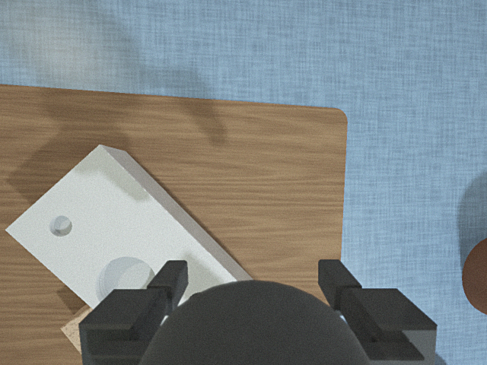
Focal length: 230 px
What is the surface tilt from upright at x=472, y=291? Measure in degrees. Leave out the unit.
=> 0
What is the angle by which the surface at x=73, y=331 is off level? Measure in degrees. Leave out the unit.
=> 0
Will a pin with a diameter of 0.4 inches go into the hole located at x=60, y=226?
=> yes
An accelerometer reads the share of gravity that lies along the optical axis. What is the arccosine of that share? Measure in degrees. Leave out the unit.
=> 6
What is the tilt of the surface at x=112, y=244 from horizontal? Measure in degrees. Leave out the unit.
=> 0
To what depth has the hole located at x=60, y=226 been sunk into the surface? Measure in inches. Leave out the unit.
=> 0.2
